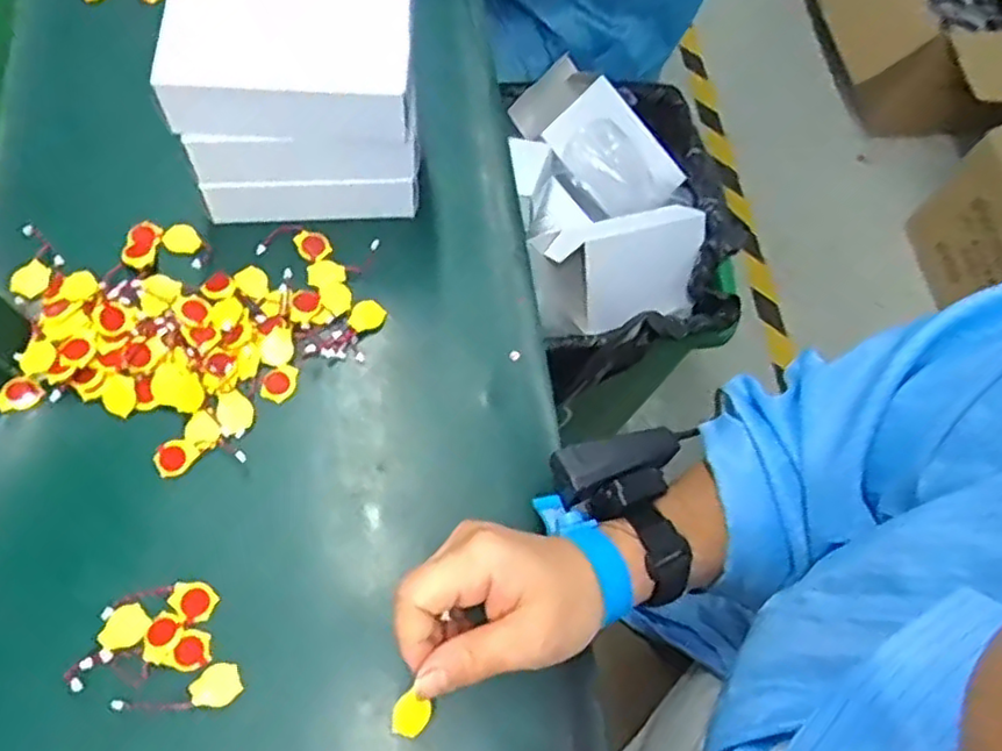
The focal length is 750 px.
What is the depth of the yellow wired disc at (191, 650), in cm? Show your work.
Opposite edges: (165, 659), (211, 659)
Physical span ≈ 2.4 cm
Span in the image = 211 - 165 = 46 px
Distance = focal length · physical span / span in the image = 750 · 2.4 / 46 = 39.1 cm
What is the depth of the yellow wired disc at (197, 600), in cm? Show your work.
Opposite edges: (167, 599), (220, 599)
Physical span ≈ 2.9 cm
Span in the image = 220 - 167 = 53 px
Distance = focal length · physical span / span in the image = 750 · 2.9 / 53 = 41.0 cm
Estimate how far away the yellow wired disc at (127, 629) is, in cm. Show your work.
Opposite edges: (138, 603), (104, 649)
Physical span ≈ 3.0 cm
Span in the image = √((138 - 104)² + (649 - 603)²) = 57 px
Distance = focal length · physical span / span in the image = 750 · 3.0 / 57 = 39.5 cm
